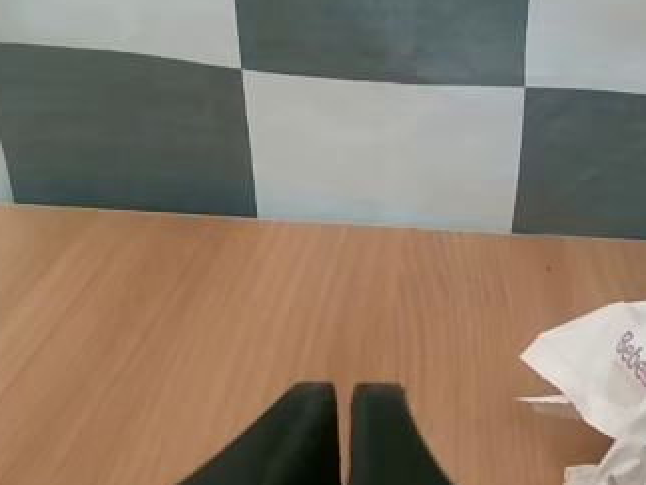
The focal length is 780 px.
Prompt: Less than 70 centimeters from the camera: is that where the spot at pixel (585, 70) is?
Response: yep

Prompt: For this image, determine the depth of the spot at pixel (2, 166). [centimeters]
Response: 48.5 centimeters

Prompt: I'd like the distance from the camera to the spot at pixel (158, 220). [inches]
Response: 18.0 inches

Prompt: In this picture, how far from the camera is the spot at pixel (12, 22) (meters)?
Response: 0.436 meters

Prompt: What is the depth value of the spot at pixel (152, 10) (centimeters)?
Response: 41.3 centimeters

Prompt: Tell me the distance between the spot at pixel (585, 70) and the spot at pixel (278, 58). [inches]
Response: 6.3 inches

